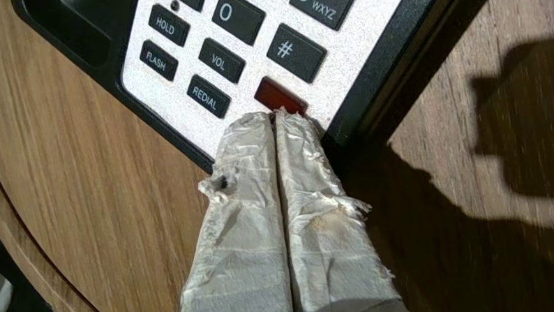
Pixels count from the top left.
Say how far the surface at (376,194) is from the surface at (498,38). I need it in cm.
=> 5.9cm
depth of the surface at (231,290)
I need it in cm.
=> 7.7cm
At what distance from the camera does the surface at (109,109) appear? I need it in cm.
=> 20.3cm
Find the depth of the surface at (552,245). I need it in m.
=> 0.136m
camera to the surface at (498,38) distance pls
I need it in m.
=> 0.133m
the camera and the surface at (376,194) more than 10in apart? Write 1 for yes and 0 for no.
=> 0
